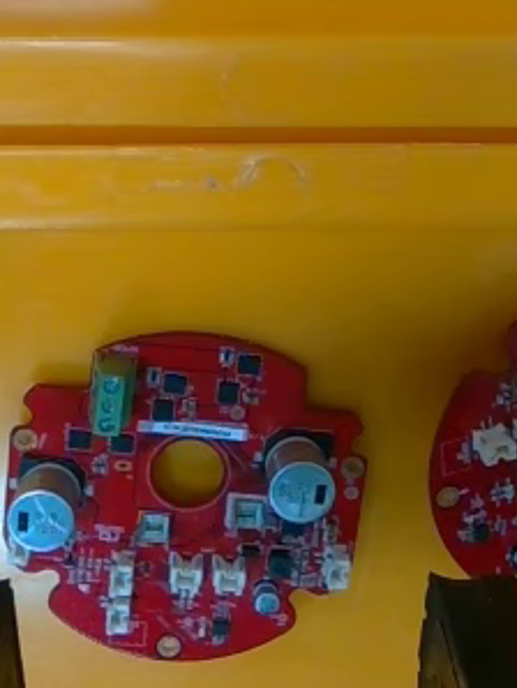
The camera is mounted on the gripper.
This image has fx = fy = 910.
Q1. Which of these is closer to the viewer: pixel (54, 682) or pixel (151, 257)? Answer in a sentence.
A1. Checking pixel (54, 682) against pixel (151, 257), the one with less depth is pixel (151, 257).

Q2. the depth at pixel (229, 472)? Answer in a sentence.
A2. The distance between the camera and pixel (229, 472) comes out to 24.4 centimeters.

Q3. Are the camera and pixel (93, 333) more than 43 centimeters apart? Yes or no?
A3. No.

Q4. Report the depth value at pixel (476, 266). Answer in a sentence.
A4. The estimated depth of pixel (476, 266) from the camera is 22.6 centimeters.

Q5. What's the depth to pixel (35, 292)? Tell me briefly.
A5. The z-distance from the camera to pixel (35, 292) is 22.5 centimeters.

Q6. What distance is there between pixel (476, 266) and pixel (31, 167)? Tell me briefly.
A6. The 3D distance between pixel (476, 266) and pixel (31, 167) comes to 12.2 centimeters.

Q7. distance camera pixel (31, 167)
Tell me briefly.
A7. The camera is separated from pixel (31, 167) by 14.4 centimeters.

